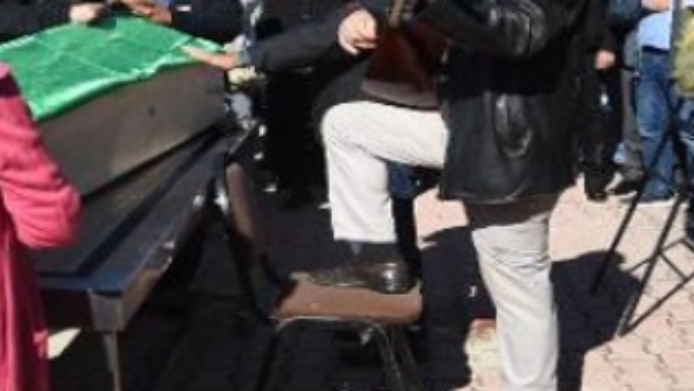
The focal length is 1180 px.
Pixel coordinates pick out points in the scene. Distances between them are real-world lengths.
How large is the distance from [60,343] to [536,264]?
8.85 feet

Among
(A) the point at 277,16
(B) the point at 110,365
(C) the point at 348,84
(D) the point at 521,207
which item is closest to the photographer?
(B) the point at 110,365

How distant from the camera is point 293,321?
13.7 ft

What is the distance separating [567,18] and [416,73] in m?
0.83

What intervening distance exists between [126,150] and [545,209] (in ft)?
5.11

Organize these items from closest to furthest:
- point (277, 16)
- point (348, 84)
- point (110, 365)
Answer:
point (110, 365) → point (348, 84) → point (277, 16)

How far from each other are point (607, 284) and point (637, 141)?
2954 mm

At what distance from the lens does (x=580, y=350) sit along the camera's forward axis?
5675 mm

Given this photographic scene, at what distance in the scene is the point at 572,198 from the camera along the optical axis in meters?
9.24

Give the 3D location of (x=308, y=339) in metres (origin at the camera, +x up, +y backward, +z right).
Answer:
(-0.71, -5.90, -0.19)

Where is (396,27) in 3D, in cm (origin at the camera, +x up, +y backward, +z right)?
(64, -449, 19)

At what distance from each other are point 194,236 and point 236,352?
3.22ft

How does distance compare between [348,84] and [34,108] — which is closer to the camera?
[34,108]

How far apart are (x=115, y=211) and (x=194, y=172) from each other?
2.86ft

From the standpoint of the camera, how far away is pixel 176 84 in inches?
198

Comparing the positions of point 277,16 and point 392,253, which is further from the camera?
point 277,16

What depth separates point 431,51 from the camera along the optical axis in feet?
15.3

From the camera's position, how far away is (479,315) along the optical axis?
6164mm

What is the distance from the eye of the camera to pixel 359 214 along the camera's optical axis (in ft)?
15.6

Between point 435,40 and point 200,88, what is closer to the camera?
point 435,40

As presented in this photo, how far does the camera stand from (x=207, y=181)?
182 inches

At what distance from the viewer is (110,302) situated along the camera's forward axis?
292 cm

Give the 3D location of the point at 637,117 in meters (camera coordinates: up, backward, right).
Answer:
(0.60, -9.09, 2.21)
